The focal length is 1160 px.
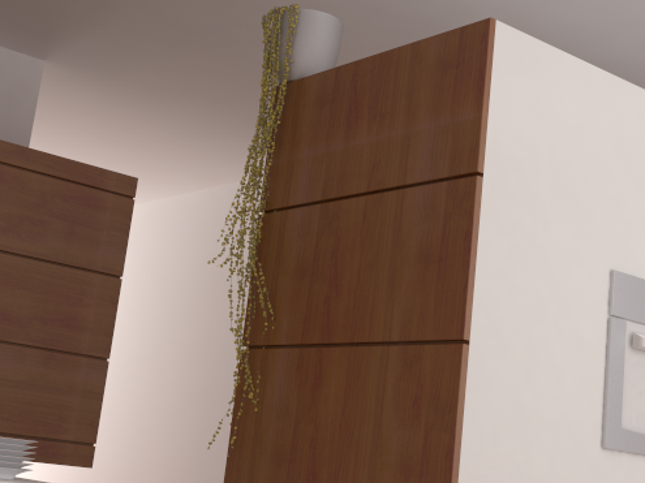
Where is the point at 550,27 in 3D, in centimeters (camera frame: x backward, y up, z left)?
(-407, 76, -81)

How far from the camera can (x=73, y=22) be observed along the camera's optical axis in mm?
4568

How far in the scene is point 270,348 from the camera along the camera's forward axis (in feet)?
10.7

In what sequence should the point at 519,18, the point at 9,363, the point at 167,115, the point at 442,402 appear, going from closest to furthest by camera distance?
the point at 442,402 < the point at 519,18 < the point at 9,363 < the point at 167,115

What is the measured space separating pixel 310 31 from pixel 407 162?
27.1 inches

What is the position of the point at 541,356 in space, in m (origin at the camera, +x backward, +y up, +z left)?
(-2.81, -0.28, -0.53)

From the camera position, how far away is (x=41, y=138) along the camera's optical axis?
6.38 metres

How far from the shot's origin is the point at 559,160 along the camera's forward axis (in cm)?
292

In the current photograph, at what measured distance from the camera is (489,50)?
279cm

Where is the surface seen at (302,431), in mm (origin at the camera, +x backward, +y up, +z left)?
(-3046, -495, 51)

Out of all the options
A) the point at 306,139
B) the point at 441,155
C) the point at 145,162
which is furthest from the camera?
the point at 145,162

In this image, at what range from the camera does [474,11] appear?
401cm

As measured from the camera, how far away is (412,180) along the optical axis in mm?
2911

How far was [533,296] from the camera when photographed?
9.22 ft

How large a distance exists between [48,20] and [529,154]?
2444 mm

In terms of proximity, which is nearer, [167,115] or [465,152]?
[465,152]

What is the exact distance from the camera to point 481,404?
2.67m

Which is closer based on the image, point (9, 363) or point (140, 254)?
point (9, 363)

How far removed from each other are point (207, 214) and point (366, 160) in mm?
4032

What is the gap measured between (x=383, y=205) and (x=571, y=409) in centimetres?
69

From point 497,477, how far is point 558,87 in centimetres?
99

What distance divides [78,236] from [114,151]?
1853 millimetres

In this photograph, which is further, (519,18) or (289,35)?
(519,18)
